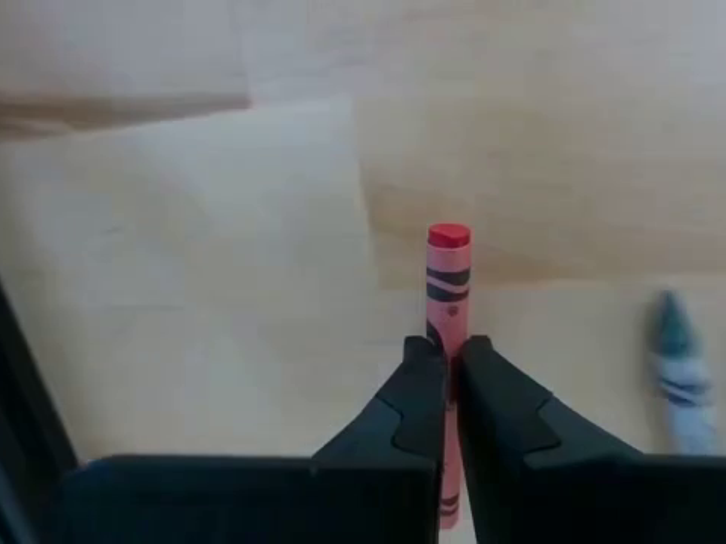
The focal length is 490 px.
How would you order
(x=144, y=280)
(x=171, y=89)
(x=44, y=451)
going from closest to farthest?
(x=171, y=89)
(x=144, y=280)
(x=44, y=451)

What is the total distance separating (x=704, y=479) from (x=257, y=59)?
0.103m

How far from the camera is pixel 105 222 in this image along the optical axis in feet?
0.422

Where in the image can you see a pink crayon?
(446,287)

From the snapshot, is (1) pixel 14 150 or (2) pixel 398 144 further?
(1) pixel 14 150

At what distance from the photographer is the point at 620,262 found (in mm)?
100

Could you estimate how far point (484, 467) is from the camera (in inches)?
2.85

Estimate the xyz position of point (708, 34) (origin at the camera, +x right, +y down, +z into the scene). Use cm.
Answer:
(6.2, -4.3, 8.2)

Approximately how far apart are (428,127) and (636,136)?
0.134 feet

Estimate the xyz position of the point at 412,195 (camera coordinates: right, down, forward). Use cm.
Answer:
(1.1, -1.7, 10.7)

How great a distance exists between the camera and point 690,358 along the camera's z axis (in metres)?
0.102

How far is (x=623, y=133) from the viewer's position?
0.091 meters

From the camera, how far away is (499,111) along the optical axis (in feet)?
0.314

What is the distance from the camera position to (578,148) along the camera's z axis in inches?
3.72

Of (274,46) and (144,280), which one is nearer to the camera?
(274,46)

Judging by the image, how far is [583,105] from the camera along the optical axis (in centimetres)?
9.1

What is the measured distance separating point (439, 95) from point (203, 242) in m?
0.067

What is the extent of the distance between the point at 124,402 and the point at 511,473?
0.420 feet
